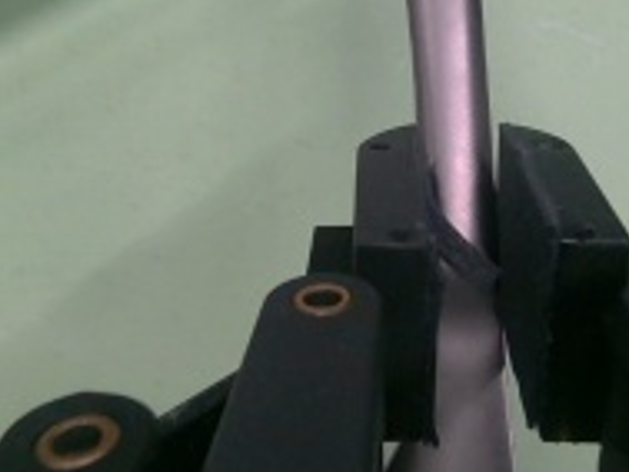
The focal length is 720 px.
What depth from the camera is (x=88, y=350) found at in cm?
13.2

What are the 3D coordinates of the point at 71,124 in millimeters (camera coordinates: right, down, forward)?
(-48, -23, 149)

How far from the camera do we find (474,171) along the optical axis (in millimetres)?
99

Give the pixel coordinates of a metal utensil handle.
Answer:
[437, 31]

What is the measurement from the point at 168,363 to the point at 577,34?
124 mm

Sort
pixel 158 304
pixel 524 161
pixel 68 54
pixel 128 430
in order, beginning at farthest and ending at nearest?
pixel 68 54 > pixel 158 304 > pixel 524 161 > pixel 128 430

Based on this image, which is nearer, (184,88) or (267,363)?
(267,363)

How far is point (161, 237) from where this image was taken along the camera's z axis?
141 mm

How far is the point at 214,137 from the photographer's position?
151mm

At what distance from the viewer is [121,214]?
0.468 feet

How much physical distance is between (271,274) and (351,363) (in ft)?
0.252

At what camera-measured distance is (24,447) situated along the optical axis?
6.1cm

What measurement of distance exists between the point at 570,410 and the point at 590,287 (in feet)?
0.047

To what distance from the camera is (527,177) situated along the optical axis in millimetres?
85

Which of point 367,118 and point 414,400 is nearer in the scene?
point 414,400

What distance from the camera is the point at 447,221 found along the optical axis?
9.8 centimetres

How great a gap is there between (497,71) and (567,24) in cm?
2.6

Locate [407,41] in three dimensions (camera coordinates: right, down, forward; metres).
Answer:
(0.022, -0.046, 0.166)
